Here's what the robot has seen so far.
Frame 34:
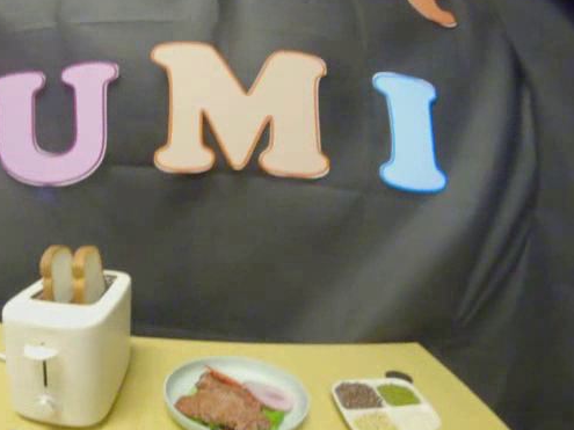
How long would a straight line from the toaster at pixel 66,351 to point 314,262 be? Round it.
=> around 51 cm
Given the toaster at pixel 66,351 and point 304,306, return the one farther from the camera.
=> point 304,306
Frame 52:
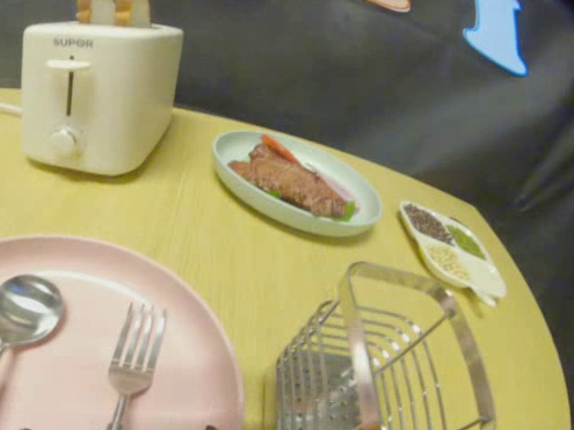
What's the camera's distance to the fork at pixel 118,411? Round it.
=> around 15 cm
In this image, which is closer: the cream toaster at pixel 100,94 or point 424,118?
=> the cream toaster at pixel 100,94
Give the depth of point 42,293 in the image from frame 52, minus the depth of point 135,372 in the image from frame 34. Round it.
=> -28 cm
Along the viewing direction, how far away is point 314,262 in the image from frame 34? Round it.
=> around 74 cm
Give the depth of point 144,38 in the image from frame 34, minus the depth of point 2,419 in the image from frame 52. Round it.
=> 53 cm
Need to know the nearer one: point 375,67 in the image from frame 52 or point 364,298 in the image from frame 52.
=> point 364,298 in the image from frame 52
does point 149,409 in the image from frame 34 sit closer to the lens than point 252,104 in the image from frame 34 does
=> yes
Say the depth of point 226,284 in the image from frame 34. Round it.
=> around 71 cm
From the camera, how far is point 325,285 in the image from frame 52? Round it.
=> around 32 cm
